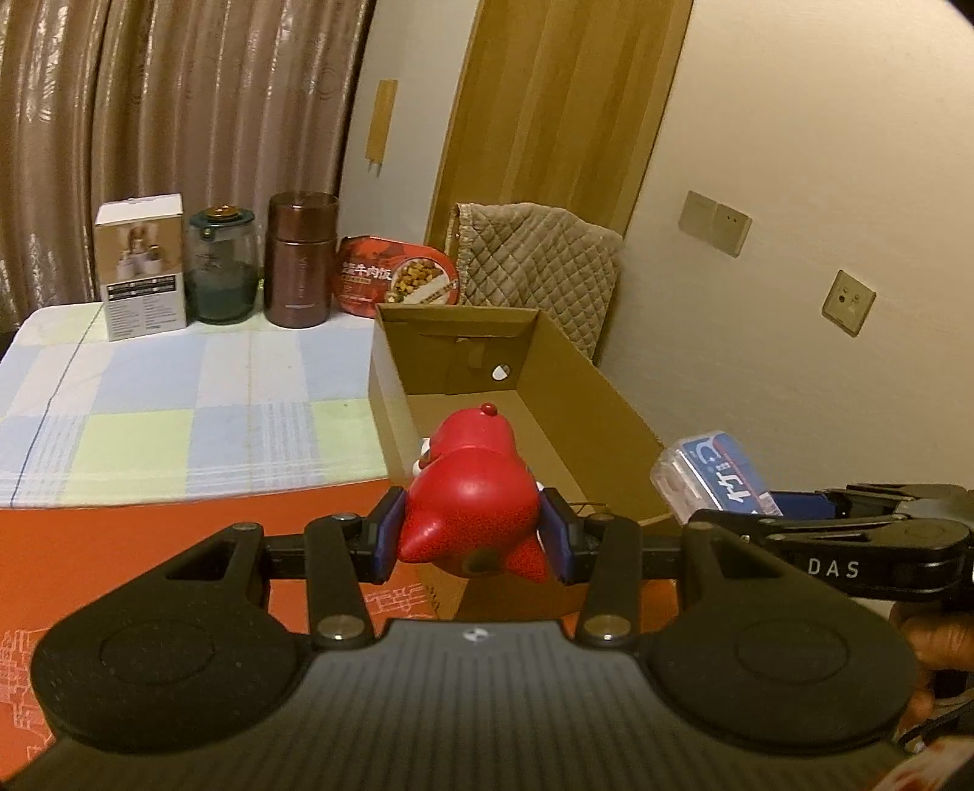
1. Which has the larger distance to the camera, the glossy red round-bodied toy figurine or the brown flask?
the brown flask
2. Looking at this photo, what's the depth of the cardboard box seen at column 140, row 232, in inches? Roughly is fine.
about 18 in
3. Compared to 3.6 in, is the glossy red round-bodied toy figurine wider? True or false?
false
